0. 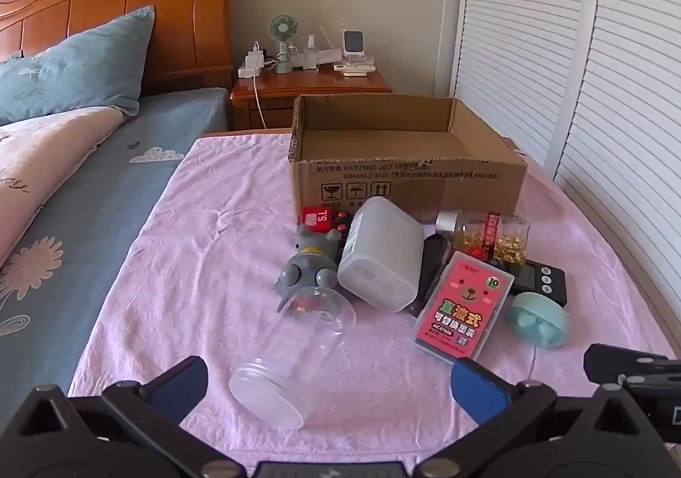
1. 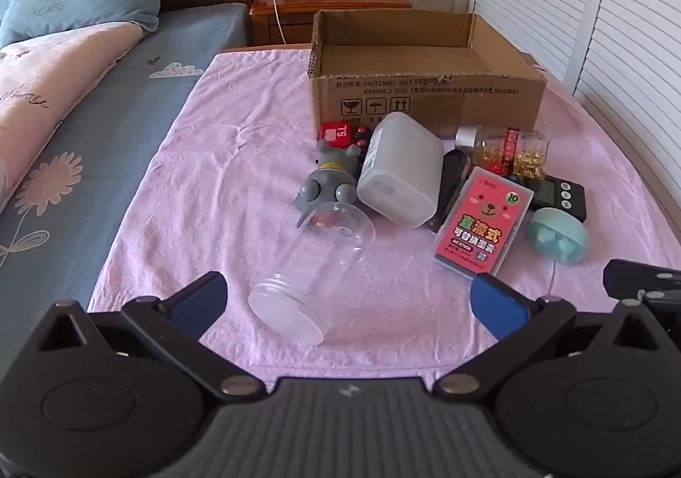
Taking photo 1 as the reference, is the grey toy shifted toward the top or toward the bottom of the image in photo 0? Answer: Toward the bottom.
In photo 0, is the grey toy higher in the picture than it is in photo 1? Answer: No.
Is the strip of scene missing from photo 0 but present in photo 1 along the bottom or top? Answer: Bottom.
